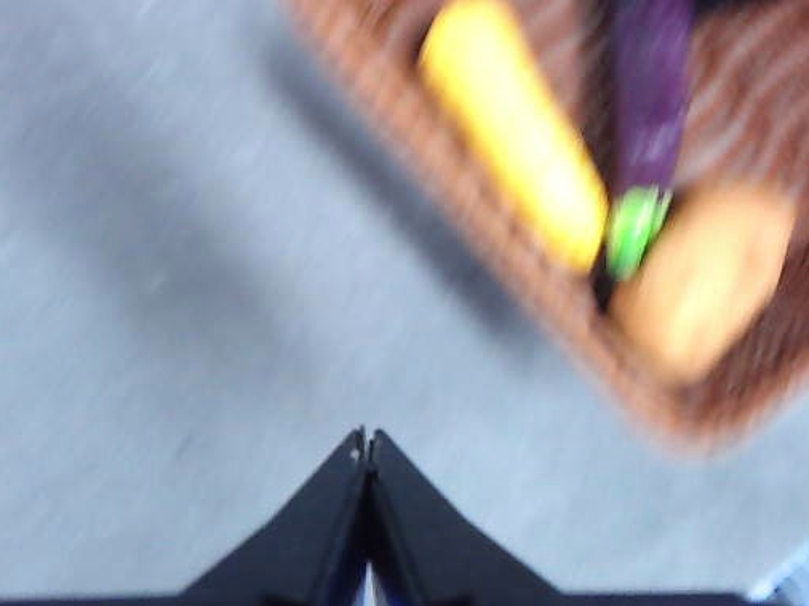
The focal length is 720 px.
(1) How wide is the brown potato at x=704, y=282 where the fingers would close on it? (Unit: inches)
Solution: 2.4
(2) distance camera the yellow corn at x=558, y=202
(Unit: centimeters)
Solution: 37.8
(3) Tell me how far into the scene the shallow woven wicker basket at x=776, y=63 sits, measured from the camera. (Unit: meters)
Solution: 0.394
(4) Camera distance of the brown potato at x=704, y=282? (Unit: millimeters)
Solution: 360
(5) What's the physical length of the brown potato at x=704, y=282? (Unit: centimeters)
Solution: 10.2
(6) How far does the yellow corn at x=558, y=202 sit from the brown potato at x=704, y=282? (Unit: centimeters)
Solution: 8.1
